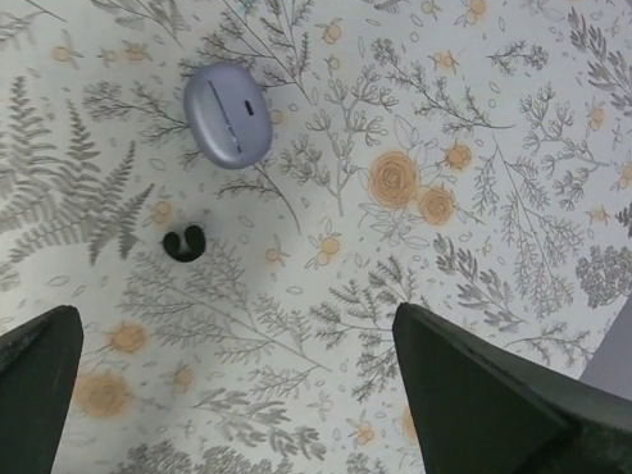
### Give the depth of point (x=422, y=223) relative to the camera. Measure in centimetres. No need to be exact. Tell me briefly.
41 cm from the camera.

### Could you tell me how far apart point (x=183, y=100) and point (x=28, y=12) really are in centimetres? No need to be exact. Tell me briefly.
Looks like 10 cm.

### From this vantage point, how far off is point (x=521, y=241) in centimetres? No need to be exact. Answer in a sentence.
I'd estimate 45 cm.

